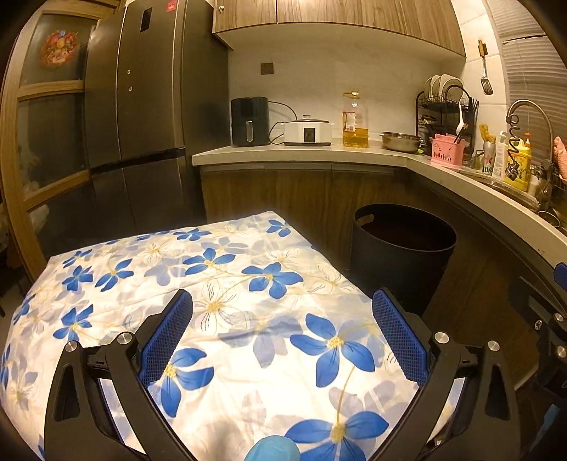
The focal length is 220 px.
Could you tell me how far apart the bin at x=402, y=255 and point x=272, y=289 really are in mm? Number only. 211
The bin at x=402, y=255 and point x=257, y=140: which of them is farther from the lens? point x=257, y=140
depth of point x=101, y=210
I need it in mm. Number only. 980
Distance between point x=329, y=247 and point x=257, y=140 please
I need it in mm. Number only. 699
From the camera's viewpoint, is point x=329, y=247 closer in than point x=272, y=289? Yes or no? no
More than 500 millimetres between the camera and point x=303, y=87? Yes or no? yes
I need to know if point x=371, y=147 is closer than 770 millimetres to the camera. Yes or no? no
